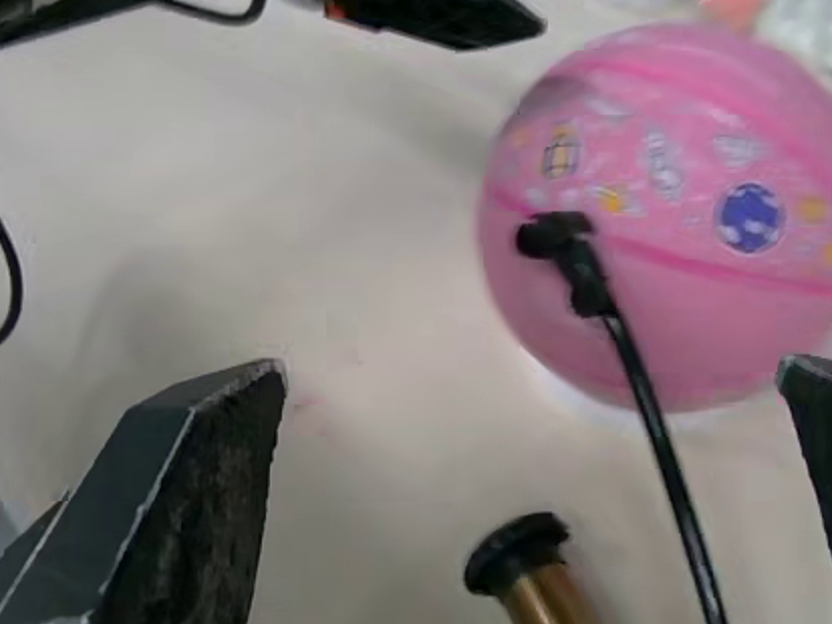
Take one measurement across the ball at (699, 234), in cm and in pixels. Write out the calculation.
Actual size ≈ 15.4 cm
Edges: (520, 104), (831, 330)
Size in pixels = √((831 − 520)² + (330 − 104)²) = 384 px
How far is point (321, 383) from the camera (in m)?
0.404
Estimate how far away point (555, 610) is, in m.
0.282
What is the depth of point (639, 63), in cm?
29.3
